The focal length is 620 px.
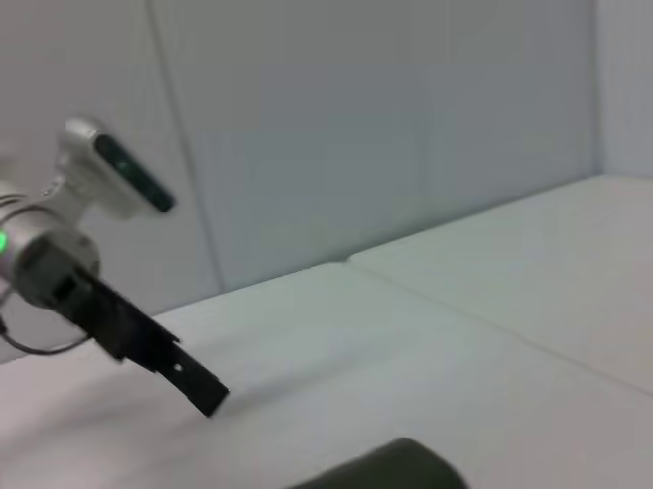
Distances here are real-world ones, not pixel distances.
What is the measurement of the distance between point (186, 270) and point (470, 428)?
49.7 cm

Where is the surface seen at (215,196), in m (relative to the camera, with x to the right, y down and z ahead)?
(-0.164, -0.070, 0.871)

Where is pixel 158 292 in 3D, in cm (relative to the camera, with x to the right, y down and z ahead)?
(-24.1, 6.5, 86.0)

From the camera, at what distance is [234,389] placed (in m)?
0.63

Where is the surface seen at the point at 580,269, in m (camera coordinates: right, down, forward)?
(0.316, 0.030, 0.794)

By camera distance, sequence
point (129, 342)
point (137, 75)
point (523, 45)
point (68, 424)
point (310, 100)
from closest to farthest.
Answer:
point (129, 342), point (68, 424), point (137, 75), point (310, 100), point (523, 45)

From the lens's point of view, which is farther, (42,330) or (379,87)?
(379,87)

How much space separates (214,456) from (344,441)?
0.11 meters

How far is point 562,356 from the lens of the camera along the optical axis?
1.963 ft

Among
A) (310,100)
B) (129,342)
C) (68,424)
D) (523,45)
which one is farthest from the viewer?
(523,45)

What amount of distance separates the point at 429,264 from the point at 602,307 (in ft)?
0.87

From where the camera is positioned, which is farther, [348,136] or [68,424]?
[348,136]

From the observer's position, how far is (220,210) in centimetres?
87.9

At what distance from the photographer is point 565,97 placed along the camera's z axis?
1.16 meters

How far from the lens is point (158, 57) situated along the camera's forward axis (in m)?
0.79

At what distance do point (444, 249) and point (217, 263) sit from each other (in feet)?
1.12

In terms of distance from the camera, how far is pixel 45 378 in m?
0.72

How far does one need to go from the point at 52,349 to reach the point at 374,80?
0.60 m

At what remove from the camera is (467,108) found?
1.06 meters

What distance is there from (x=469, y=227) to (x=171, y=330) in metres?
0.51

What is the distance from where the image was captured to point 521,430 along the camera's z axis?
0.50m

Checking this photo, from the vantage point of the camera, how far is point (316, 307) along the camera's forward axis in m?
0.80

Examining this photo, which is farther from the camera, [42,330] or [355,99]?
[355,99]
